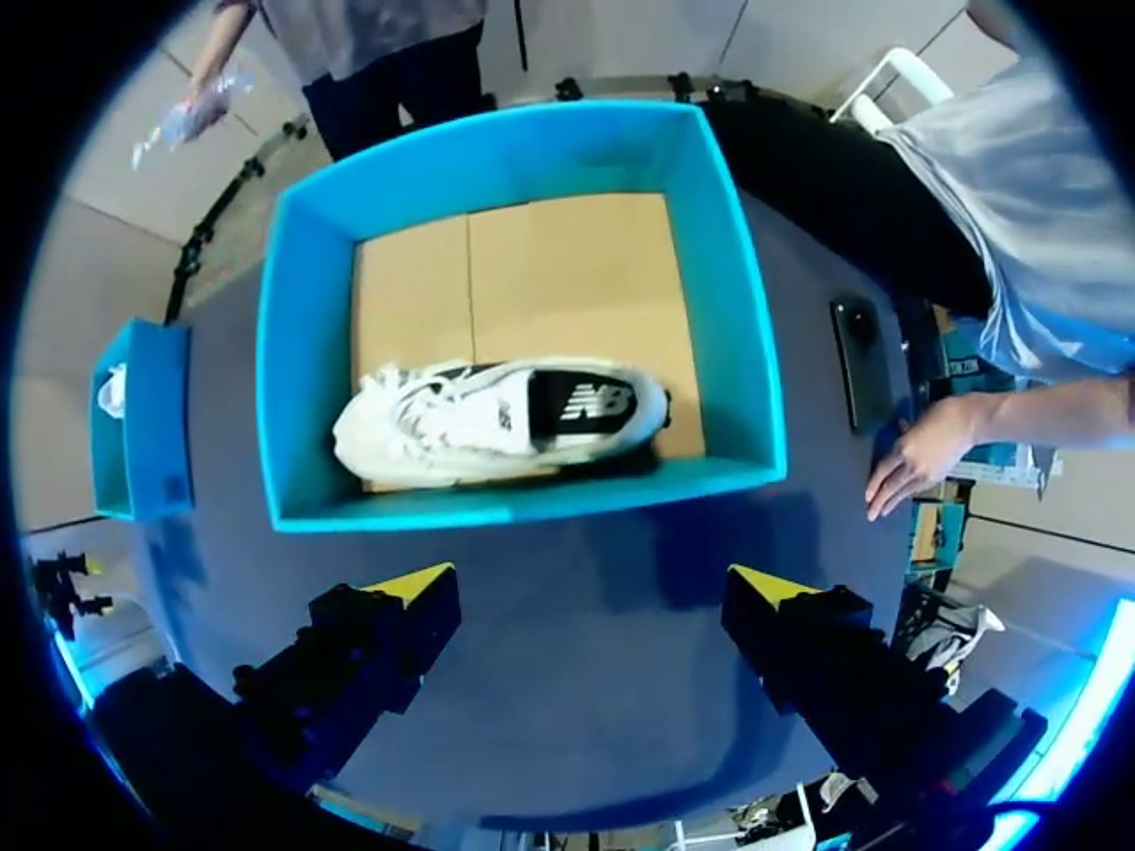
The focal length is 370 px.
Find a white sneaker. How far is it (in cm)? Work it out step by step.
Location: (444, 424)
Edges: (498, 366), (504, 478)
Apparent span = sqrt((504 - 498)**2 + (478 - 366)**2) = 112 px
Actual span ~ 7.9 cm
Depth = focal length * actual span / apparent span = 370 * 7.9 / 112 = 26.1 cm
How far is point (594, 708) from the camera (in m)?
0.36
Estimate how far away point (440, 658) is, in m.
0.35
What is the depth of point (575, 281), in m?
0.34
